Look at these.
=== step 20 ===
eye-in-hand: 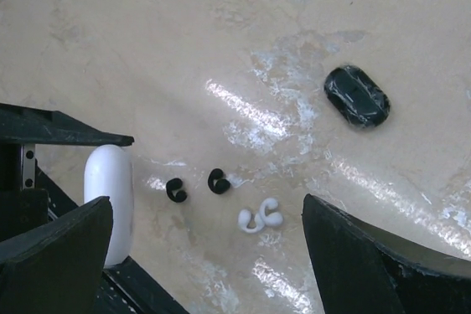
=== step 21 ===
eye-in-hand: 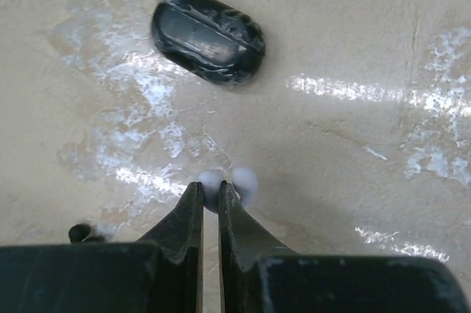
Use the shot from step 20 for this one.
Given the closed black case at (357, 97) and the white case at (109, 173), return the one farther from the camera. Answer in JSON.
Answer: {"answer": "closed black case"}
